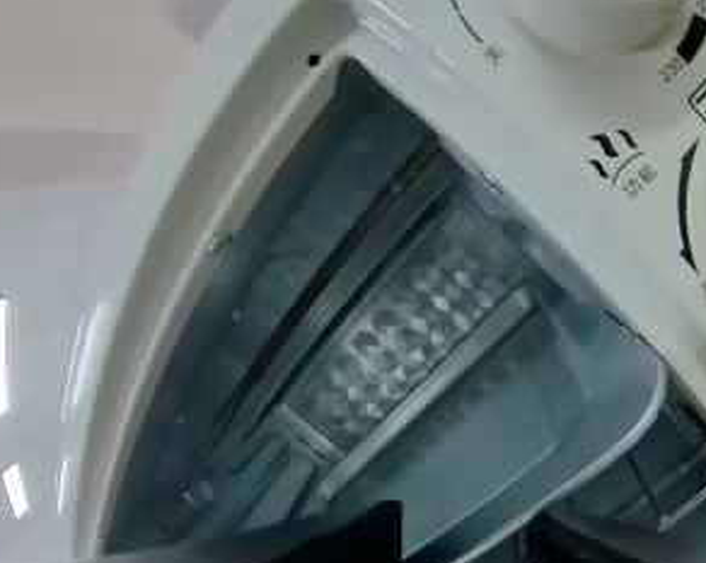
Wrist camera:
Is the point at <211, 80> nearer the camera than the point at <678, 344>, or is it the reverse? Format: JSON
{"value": "point at <678, 344>"}
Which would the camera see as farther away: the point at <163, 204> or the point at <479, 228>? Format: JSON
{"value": "point at <479, 228>"}
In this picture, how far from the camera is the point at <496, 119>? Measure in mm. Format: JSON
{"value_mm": 64}
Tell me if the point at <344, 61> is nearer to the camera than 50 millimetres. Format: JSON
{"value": false}
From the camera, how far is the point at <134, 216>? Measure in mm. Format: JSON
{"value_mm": 94}
